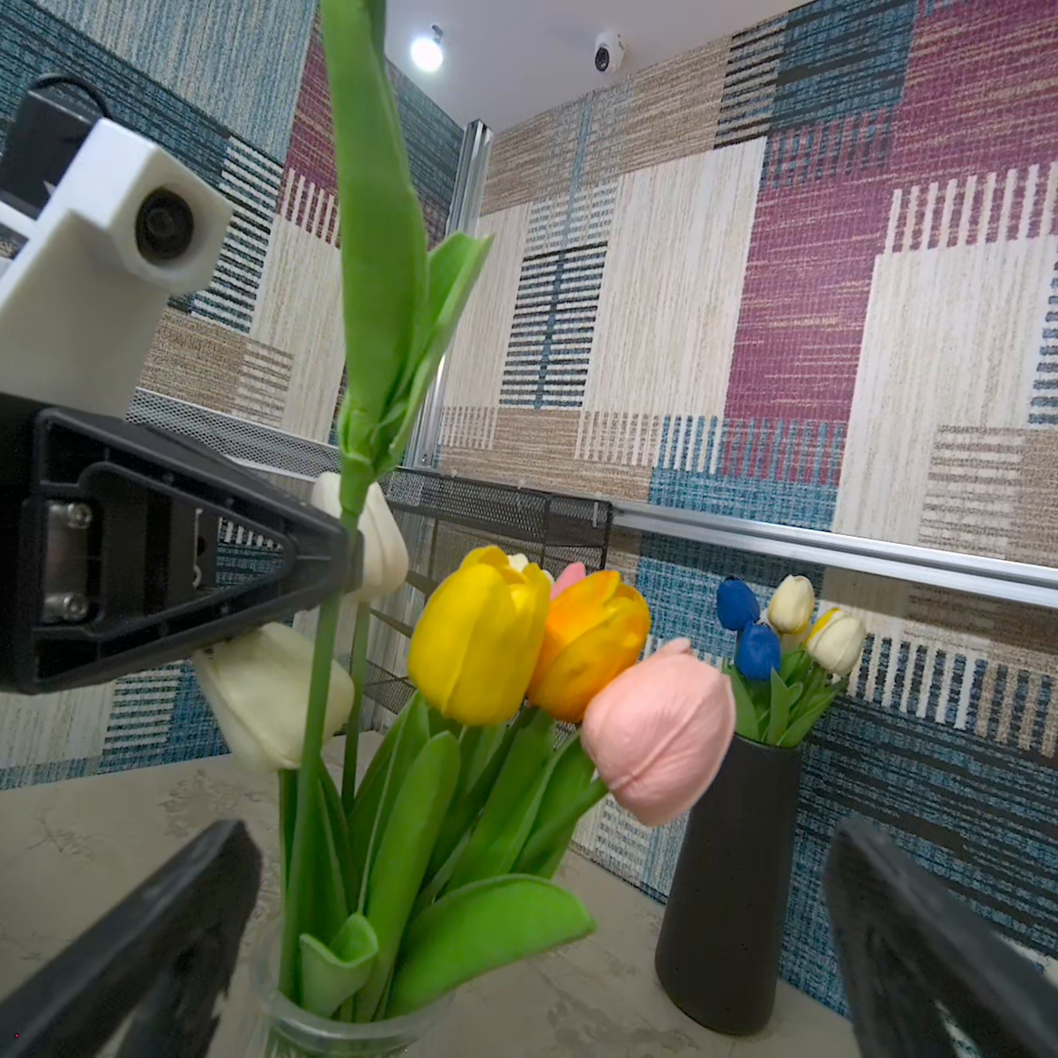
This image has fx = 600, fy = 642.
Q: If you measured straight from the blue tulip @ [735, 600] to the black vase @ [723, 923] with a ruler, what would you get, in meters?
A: approx. 0.239 meters
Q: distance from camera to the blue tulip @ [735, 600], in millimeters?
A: approx. 493 millimeters
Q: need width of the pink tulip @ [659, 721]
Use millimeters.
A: approx. 44 millimeters
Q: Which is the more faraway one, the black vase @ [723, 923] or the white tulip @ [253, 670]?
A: the black vase
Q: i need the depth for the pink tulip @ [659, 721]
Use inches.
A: approx. 6.4 inches
